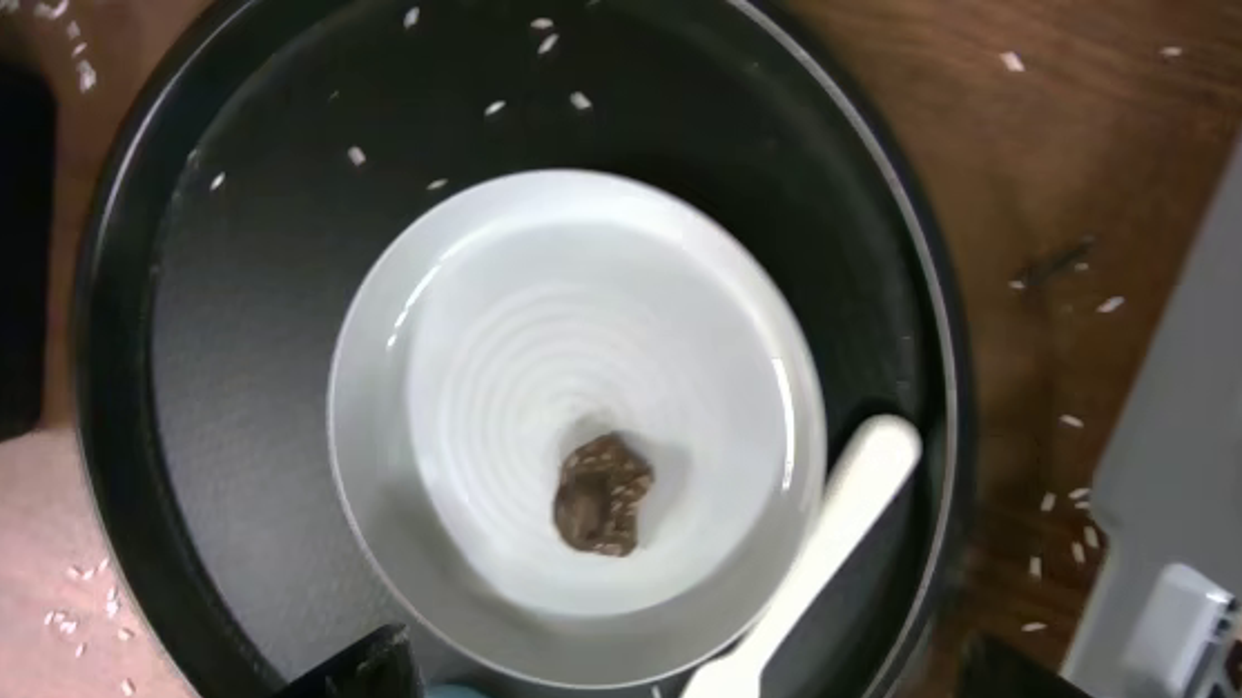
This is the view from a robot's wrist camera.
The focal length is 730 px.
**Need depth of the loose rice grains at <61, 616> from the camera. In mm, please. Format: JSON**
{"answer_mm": 354}

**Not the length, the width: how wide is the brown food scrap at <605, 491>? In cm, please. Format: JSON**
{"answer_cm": 2.9}

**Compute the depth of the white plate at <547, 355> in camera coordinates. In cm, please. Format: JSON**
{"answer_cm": 27.3}

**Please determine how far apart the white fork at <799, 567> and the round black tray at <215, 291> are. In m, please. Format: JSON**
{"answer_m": 0.266}

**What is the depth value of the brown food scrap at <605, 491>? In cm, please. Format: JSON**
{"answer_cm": 25.7}

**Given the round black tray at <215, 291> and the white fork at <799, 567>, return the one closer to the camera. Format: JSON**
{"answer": "white fork"}

